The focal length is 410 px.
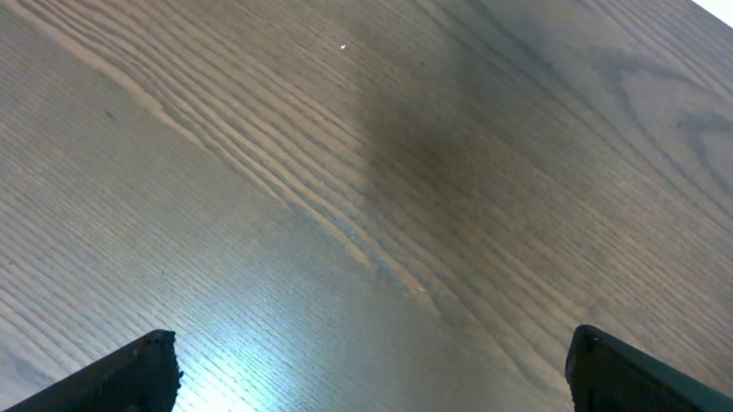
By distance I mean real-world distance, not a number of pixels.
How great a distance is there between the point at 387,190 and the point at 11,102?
0.942 feet

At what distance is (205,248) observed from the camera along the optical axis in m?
0.298

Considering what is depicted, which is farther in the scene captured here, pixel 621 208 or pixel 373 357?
pixel 621 208

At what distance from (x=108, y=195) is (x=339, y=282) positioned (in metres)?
0.181

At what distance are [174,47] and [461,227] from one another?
0.862ft

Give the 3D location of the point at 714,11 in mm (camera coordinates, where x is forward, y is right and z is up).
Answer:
(357, 306, 170)

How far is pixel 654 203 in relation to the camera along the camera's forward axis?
332 millimetres

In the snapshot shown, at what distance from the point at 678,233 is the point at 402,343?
0.792 feet

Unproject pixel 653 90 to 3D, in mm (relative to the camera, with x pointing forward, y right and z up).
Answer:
(344, 243, 98)

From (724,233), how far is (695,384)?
359 mm

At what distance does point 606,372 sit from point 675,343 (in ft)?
1.030

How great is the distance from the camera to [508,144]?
1.074 ft

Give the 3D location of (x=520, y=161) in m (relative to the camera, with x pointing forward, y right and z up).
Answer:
(0.326, 0.123, 0.035)

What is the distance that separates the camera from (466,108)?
328 mm

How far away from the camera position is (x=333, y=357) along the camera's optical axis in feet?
0.969

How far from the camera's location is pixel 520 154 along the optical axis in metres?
0.327

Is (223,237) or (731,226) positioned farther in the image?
(731,226)

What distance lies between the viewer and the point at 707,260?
0.329 meters

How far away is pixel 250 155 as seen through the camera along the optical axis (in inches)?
12.16

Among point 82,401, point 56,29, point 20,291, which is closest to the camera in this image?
point 82,401

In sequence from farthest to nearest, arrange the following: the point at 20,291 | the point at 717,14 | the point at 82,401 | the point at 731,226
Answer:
the point at 717,14 > the point at 731,226 > the point at 20,291 > the point at 82,401

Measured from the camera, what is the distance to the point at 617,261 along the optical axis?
323mm

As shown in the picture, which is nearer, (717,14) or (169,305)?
(169,305)
